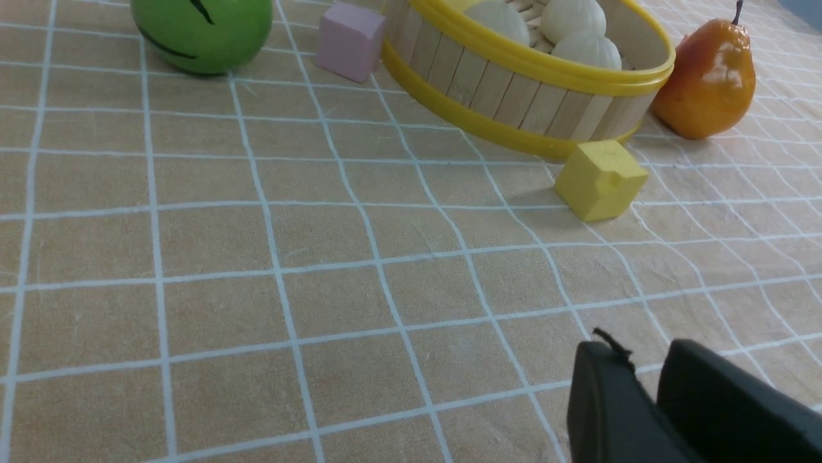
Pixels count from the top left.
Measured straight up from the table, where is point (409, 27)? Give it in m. 0.036 metres
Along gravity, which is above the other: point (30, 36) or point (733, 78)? point (733, 78)
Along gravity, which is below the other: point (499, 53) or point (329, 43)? point (329, 43)
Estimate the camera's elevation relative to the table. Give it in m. 0.204 metres
